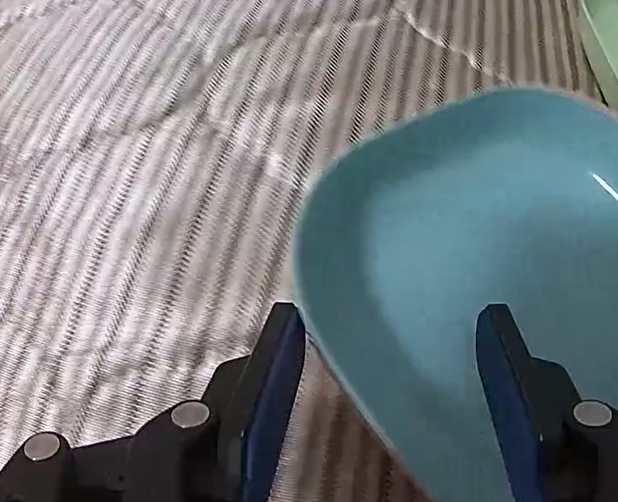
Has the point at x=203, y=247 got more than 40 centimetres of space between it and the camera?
No.
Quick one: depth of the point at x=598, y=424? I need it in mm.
74 millimetres.
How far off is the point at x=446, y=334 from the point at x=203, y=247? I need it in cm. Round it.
9 centimetres.
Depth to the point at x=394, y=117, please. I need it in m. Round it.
0.20 metres.
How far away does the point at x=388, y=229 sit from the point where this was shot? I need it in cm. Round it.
16 centimetres.
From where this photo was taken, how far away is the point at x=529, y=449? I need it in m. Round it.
0.08 metres.
